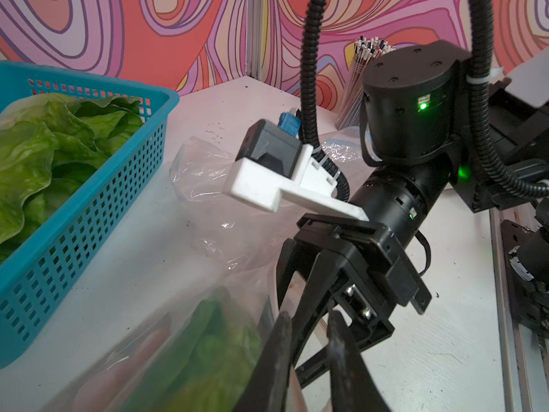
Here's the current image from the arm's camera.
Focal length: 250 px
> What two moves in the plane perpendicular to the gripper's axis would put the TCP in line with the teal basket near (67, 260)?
22.3 centimeters to the left; 7.3 centimeters down
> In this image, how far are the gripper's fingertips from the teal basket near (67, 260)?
26.0 centimeters
